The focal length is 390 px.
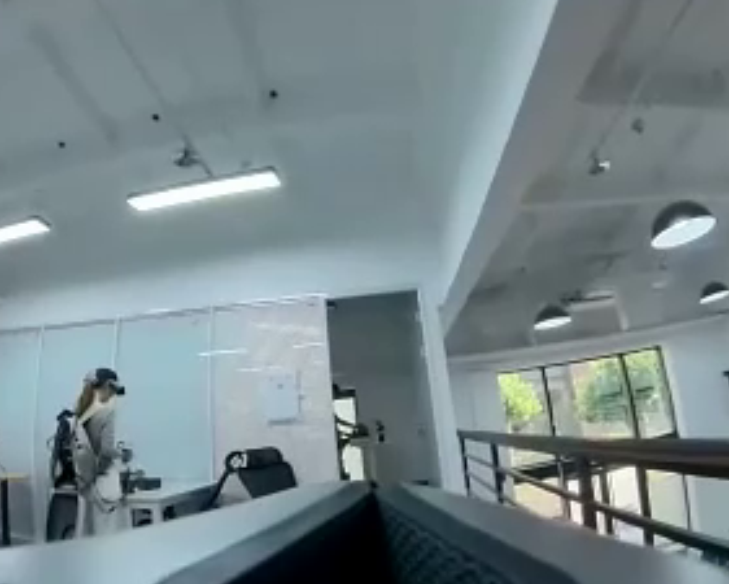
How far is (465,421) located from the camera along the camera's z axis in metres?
5.792

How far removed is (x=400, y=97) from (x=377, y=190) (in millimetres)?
1130

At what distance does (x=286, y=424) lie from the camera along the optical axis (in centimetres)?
324.2

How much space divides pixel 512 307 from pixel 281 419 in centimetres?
402.2

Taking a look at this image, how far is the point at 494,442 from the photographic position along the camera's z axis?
94.09 inches

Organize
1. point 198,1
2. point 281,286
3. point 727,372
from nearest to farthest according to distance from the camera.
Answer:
point 198,1 → point 281,286 → point 727,372

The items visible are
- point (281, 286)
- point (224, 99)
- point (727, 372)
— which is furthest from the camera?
point (727, 372)

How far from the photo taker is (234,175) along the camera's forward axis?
2.570 metres

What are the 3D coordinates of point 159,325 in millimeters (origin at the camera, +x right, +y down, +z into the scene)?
(-2006, 330, 3575)

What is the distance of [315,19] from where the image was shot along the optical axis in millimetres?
2322

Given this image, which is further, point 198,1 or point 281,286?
point 281,286

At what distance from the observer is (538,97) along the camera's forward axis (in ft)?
3.959

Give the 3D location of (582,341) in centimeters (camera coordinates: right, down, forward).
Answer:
(339.0, 77.2, 555.6)

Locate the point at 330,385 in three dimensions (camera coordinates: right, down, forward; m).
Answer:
(-0.296, 0.814, 3.339)

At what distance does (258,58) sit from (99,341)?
3.074 m

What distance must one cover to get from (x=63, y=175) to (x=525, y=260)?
5.915 metres

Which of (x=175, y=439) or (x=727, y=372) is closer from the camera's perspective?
(x=175, y=439)

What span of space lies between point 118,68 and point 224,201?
5.686 feet

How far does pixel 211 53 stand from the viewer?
8.090 feet

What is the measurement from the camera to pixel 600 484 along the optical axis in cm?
566.6

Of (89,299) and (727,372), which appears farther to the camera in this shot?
(727,372)

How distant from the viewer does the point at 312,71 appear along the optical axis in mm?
2713

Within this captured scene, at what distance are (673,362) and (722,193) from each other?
3.254m
